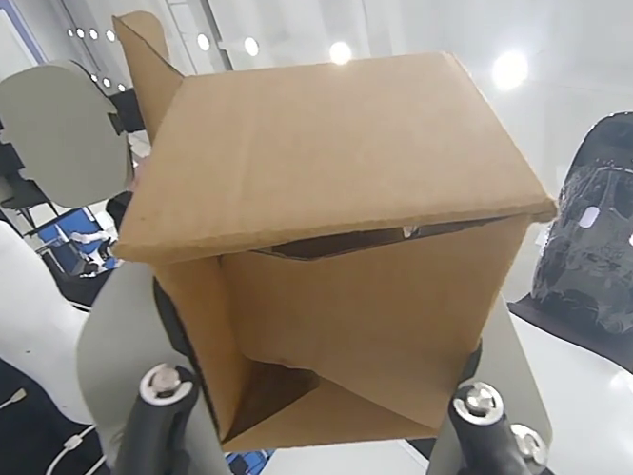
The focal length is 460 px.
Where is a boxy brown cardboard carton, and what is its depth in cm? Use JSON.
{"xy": [331, 227], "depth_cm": 7.7}
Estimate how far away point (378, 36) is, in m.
4.645
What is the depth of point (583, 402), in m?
0.322
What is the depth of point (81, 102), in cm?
17.8
